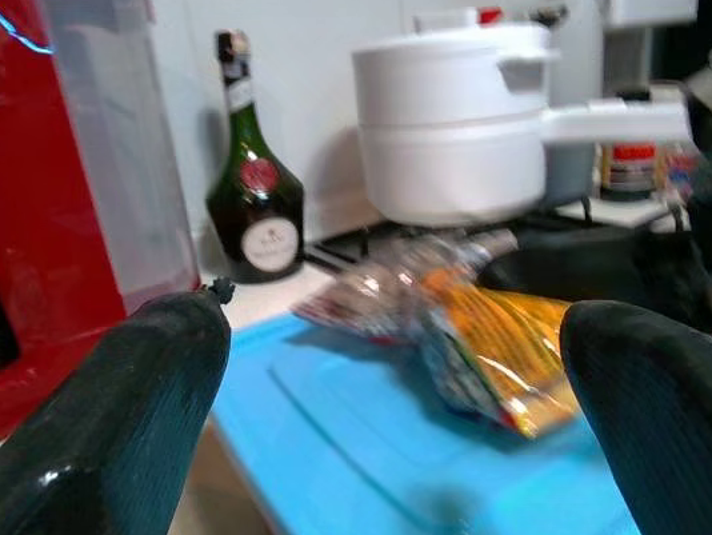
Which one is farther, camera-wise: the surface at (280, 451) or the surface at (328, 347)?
the surface at (328, 347)

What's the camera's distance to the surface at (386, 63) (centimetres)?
48.2 cm

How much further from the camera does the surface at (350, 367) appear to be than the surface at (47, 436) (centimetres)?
17.1 cm

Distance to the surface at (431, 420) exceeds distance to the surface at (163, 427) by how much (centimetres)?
12.0 cm

